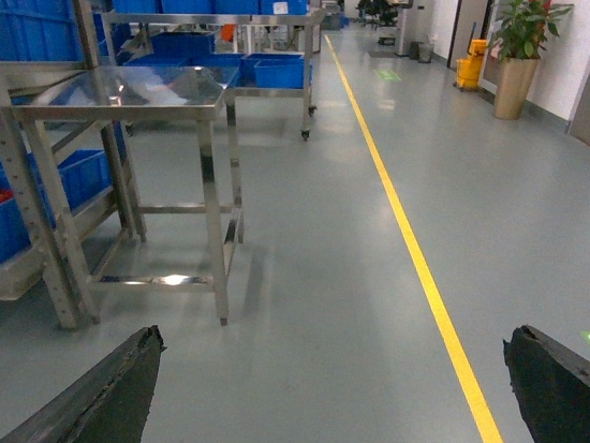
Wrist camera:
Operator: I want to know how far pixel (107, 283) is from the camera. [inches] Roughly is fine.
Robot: About 58 inches.
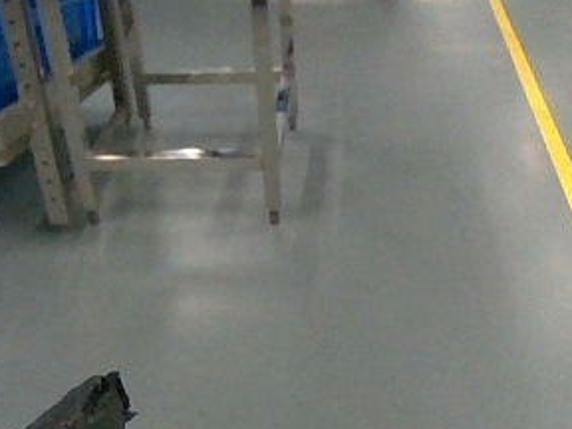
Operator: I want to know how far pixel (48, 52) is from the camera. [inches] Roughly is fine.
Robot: About 75 inches.
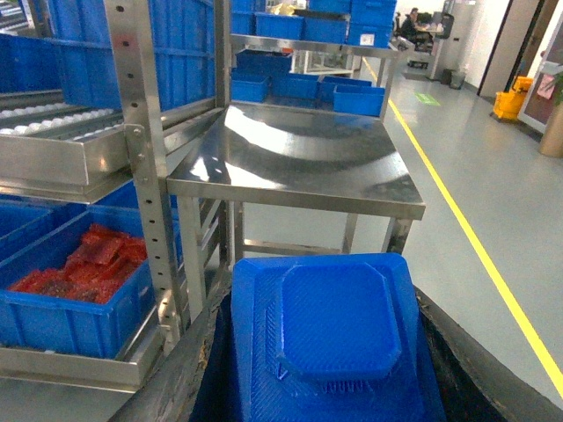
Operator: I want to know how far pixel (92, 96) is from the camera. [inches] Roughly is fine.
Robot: About 40 inches.
